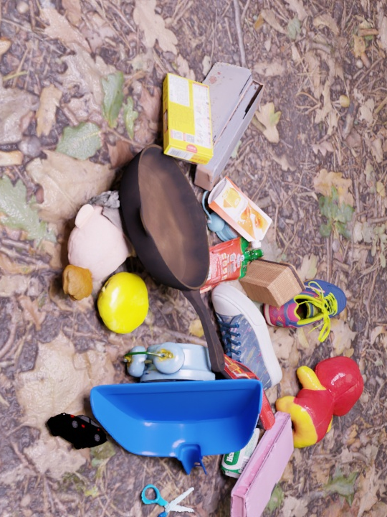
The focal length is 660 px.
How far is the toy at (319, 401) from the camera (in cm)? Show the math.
Edge pixels: (359, 368), (293, 437)
Actual span across the view ~ 19.1 cm
Span in pixels = sqrt((359 - 293)**2 + (437 - 368)**2) = 95 px
Distance = focal length * actual span / span in pixels = 660 * 19.1 / 95 = 132.7 cm
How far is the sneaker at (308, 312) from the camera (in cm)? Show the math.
Edge pixels: (262, 306), (330, 329)
Actual span across the view ~ 14.1 cm
Span in pixels = sqrt((330 - 262)**2 + (329 - 306)**2) = 72 px
Distance = focal length * actual span / span in pixels = 660 * 14.1 / 72 = 129.2 cm
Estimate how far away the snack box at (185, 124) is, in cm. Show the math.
Edge pixels: (187, 78), (187, 161)
Actual span across the view ~ 13.2 cm
Span in pixels = 161 - 78 = 83 px
Distance = focal length * actual span / span in pixels = 660 * 13.2 / 83 = 105.0 cm
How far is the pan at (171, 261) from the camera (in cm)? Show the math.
Edge pixels: (124, 169), (225, 374)
Actual span across the view ~ 34.8 cm
Span in pixels = sqrt((225 - 124)**2 + (374 - 169)**2) = 229 px
Distance = focal length * actual span / span in pixels = 660 * 34.8 / 229 = 100.3 cm
